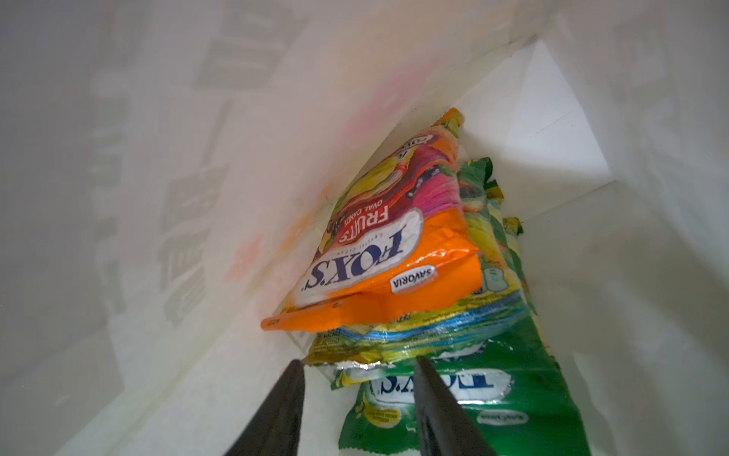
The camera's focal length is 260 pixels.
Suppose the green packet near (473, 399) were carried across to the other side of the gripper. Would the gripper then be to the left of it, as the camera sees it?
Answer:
No.
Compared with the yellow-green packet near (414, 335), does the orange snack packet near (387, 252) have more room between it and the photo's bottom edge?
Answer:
Yes.
